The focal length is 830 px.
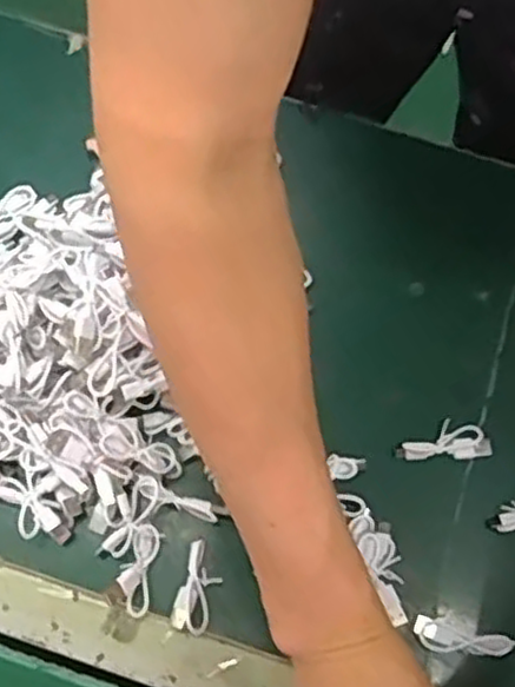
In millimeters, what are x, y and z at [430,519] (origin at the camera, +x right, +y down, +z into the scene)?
(116, 118, 548)

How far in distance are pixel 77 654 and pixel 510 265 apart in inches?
16.17

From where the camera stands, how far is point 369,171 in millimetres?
641

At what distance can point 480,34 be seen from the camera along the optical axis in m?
0.660

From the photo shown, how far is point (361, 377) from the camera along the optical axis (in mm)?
583

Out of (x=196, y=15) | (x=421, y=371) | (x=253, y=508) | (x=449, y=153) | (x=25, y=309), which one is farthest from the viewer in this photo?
(x=449, y=153)

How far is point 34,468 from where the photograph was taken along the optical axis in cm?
53.1

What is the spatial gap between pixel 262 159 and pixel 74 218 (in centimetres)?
27.1

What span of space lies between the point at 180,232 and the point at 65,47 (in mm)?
417

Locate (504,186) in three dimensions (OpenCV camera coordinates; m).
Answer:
(0.189, -0.118, 0.650)

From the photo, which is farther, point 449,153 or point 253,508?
point 449,153

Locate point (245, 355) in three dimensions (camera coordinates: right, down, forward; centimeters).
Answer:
(-0.5, 0.5, 36.3)

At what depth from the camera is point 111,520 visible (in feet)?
1.761

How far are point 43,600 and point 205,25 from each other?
1.265ft

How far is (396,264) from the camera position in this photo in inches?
24.46

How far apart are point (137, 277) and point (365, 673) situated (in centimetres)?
22.5

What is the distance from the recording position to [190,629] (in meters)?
0.516

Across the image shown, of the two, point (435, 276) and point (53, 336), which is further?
point (435, 276)

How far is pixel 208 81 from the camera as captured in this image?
0.989ft

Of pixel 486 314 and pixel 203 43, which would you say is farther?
pixel 486 314

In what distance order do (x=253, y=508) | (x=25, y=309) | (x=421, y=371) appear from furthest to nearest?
1. (x=421, y=371)
2. (x=25, y=309)
3. (x=253, y=508)

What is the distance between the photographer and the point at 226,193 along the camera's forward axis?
1.105 feet

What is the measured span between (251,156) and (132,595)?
0.307 meters
